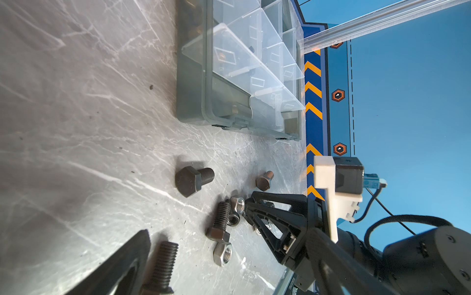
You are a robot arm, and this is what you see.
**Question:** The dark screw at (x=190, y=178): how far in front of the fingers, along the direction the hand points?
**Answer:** approximately 6.0 centimeters

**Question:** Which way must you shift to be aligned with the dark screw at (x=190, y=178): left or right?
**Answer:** left

